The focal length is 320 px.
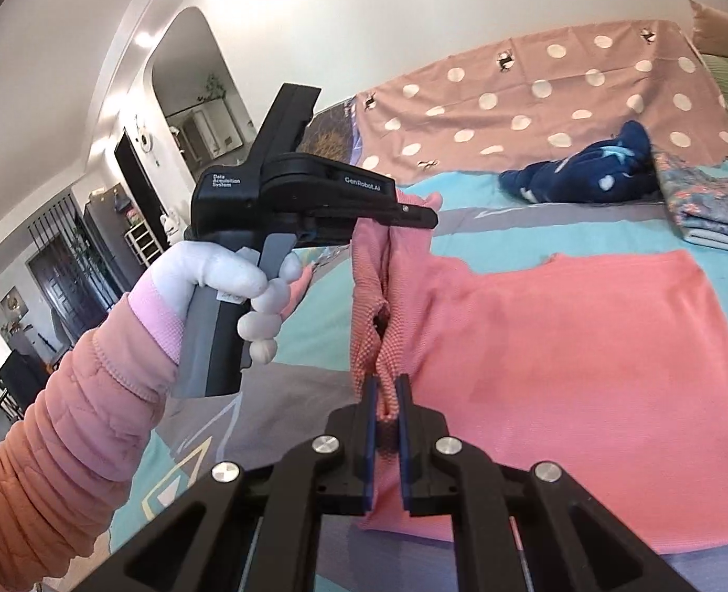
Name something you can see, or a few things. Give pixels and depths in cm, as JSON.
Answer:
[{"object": "coral pink knitted garment", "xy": [582, 366], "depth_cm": 18.8}]

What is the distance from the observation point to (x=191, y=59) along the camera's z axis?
2.294 metres

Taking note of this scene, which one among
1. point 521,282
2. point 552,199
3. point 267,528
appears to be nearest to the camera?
point 267,528

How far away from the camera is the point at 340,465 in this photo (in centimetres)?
7.6

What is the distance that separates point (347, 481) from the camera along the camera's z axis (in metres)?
0.070

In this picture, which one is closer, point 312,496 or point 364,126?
point 312,496

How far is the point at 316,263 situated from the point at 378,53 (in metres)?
1.104

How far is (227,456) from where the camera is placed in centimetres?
26.7

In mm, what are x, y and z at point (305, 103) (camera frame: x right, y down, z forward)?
(-44, -138, 199)

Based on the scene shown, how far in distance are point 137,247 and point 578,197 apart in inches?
187.46

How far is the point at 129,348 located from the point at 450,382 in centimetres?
23.1

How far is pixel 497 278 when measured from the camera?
31.5cm

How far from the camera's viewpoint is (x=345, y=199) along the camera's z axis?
185mm

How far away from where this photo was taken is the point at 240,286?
175mm

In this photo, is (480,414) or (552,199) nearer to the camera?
(480,414)

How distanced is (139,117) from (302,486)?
3858mm

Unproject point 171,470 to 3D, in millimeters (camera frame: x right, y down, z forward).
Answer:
(-223, 196, 279)

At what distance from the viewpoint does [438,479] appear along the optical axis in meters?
0.069
